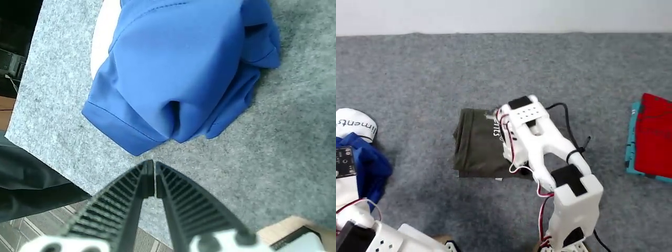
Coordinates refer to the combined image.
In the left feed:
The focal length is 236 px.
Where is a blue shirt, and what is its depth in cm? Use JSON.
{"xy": [179, 69], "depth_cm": 15.0}
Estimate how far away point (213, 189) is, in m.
0.240
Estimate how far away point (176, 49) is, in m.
0.150
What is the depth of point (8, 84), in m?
1.219
